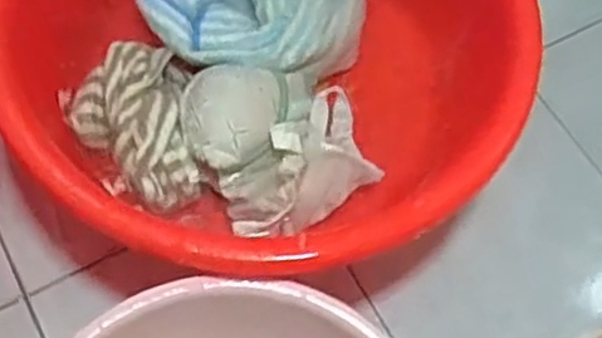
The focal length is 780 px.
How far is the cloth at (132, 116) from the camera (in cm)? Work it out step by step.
Edges: (144, 43), (145, 207)
Physical size ≈ 16.6 cm
Size in the image = √((145 - 144)² + (207 - 43)²) = 164 px
Distance = focal length × physical size / size in the image = 780 × 16.6 / 164 = 79.0 cm
